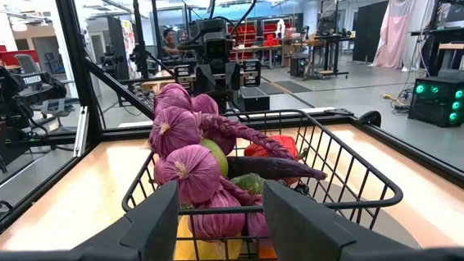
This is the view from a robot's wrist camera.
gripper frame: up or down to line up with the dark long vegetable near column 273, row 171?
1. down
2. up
1.

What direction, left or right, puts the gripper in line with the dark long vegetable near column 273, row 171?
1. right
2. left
1.

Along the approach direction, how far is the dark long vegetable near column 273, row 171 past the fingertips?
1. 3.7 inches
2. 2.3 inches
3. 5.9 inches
3.

